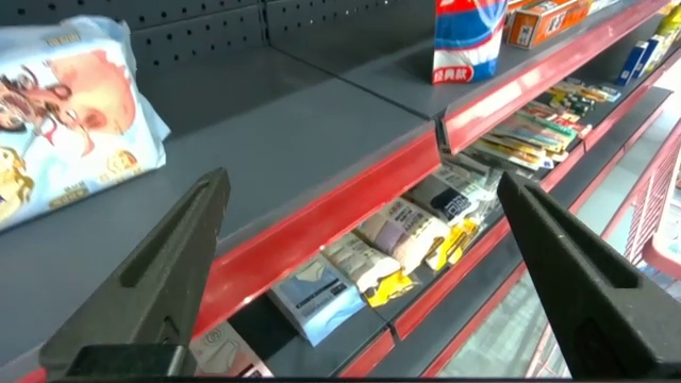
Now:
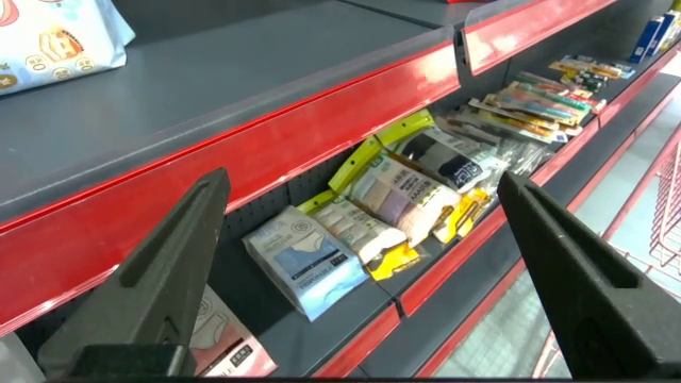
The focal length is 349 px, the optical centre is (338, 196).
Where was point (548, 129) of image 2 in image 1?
[535, 156]
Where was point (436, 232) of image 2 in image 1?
[428, 260]
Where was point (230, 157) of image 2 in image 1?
[256, 258]
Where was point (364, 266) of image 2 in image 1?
[362, 294]
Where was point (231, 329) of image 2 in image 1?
[242, 355]
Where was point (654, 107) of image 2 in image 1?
[644, 121]
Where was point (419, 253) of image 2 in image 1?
[412, 281]
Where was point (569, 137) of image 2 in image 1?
[555, 163]
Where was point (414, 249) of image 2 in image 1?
[408, 277]
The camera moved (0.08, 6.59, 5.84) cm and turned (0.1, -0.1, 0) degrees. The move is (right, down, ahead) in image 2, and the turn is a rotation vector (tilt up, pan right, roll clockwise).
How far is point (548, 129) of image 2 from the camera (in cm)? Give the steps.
Match in image 1: (535, 156)
Lens distortion: small
With the camera's turn undone = (535, 156) rotated by (-0.1, 0.1, 0) degrees = (536, 157)
Shift in y = 157 - 129 = 28 px
Pixels from centre = 157 - 196 = -39 px
Depth = (focal length * move down - pixels from centre * move ahead) / shift = (349 * 6.59 - (-39) * 5.84) / 28 = (2299.91 - (-227.76)) / 28 = 2527.67 / 28 = 90.3 cm
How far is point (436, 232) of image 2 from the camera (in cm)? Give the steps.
Match in image 1: (428, 260)
Lens distortion: small
With the camera's turn undone = (428, 260) rotated by (-0.1, 0.1, 0) degrees = (429, 261)
Shift in y = 261 - 232 = 29 px
Pixels from centre = 261 - 196 = 65 px
Depth = (focal length * move down - pixels from centre * move ahead) / shift = (349 * 6.59 - 65 * 5.84) / 29 = (2299.91 - 379.6) / 29 = 1920.31 / 29 = 66.2 cm
